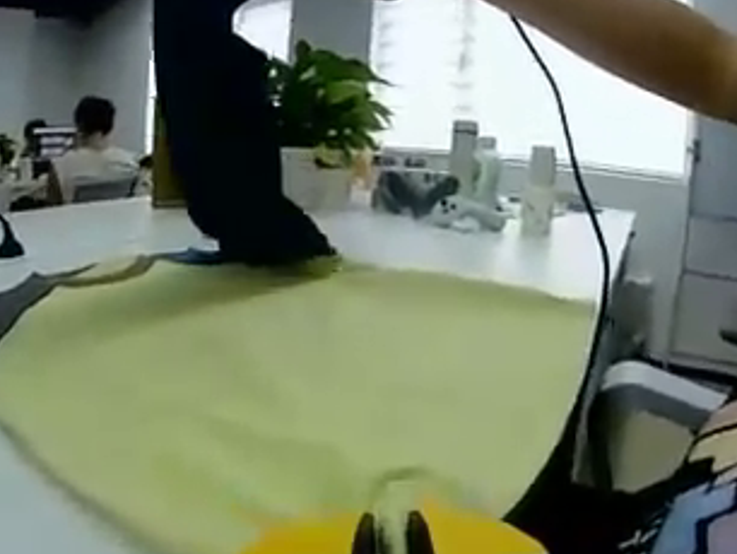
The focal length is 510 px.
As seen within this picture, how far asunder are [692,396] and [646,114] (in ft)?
6.901

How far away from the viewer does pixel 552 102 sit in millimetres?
2277

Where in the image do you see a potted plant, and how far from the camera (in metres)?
(326, 99), 0.976 metres

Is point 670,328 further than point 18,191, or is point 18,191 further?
point 18,191

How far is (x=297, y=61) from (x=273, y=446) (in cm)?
100.5

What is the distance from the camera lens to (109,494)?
14.3 cm

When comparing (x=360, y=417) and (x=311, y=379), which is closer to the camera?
(x=360, y=417)

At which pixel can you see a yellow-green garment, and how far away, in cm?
(309, 376), 24.8 cm

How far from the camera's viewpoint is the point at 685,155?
1.787 meters

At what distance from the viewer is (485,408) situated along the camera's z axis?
0.711 feet

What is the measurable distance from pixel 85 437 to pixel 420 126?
2697 mm

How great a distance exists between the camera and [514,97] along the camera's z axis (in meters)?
2.377

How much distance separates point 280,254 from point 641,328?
6.563 ft

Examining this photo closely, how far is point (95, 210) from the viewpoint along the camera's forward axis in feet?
3.141

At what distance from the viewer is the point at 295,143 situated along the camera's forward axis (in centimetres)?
103.8

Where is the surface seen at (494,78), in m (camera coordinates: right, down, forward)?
(0.639, -1.026, 2.410)

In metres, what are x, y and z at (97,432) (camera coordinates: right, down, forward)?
(-0.111, 0.062, 0.179)

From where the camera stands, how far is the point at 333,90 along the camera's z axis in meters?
0.967

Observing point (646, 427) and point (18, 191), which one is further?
point (18, 191)
